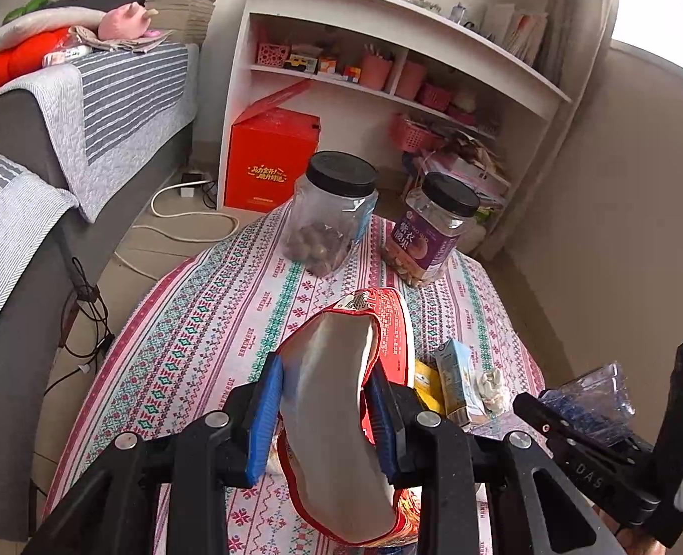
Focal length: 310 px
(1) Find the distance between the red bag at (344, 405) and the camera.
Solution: 9.7 centimetres.
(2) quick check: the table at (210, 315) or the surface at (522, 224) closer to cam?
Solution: The table at (210, 315).
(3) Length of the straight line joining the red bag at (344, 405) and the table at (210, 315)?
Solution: 29.5 centimetres.
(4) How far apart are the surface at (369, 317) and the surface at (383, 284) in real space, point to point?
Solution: 35.8 centimetres.
